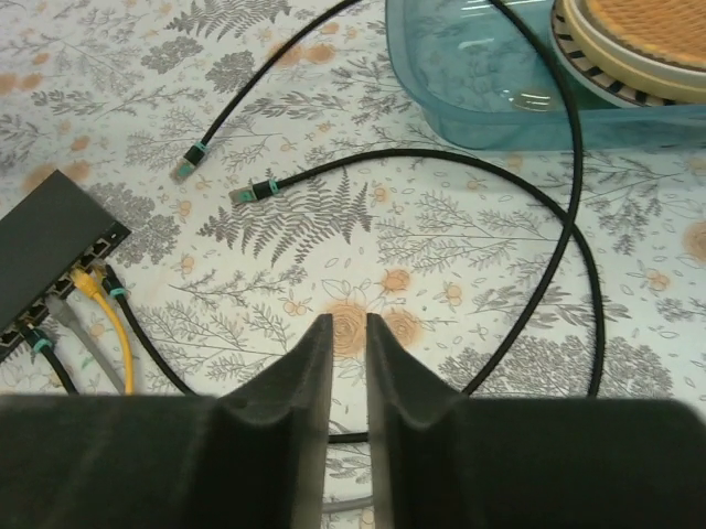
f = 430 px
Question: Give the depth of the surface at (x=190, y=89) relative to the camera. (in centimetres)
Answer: 46.4 centimetres

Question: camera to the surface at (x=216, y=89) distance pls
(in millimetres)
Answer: 458 millimetres

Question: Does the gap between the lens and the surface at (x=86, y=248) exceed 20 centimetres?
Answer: yes

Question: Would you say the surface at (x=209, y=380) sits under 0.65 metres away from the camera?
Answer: yes

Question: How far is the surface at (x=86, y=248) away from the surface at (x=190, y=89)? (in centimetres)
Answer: 20.6 centimetres

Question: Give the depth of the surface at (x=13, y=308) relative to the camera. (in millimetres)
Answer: 358 millimetres

